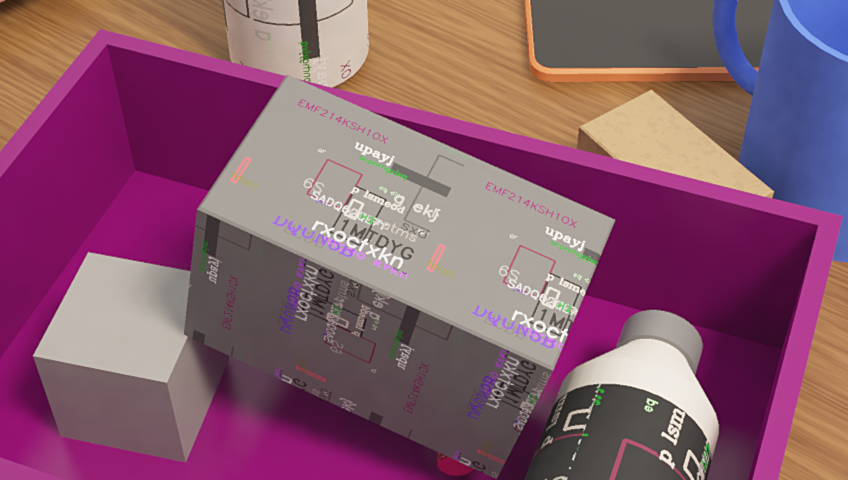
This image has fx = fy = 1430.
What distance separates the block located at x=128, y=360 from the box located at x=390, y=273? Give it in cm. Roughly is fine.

~11 cm.

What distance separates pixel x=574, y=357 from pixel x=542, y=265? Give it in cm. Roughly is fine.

~11 cm.

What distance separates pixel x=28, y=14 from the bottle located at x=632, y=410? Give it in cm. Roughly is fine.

~39 cm.

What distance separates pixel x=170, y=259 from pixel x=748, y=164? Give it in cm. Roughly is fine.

~25 cm.

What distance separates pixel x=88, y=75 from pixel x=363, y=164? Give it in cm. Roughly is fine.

~16 cm.

